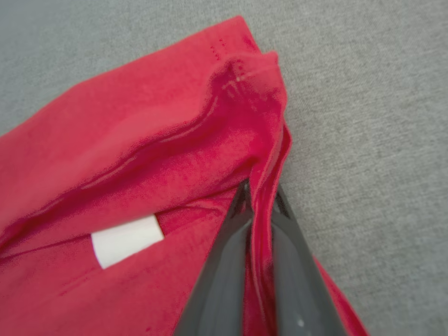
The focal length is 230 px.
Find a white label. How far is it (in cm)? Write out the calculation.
Position in the image: (127, 239)
Opposite edges: (94, 252), (158, 224)
Size in pixels = √((158 − 94)² + (252 − 224)²) = 70 px
Physical size ≈ 2.9 cm
Distance from the camera = focal length × physical size ÷ size in pixels = 230 × 2.9 ÷ 70 = 9.5 cm
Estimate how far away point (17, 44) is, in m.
0.179
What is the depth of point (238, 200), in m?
0.086
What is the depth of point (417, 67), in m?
0.102
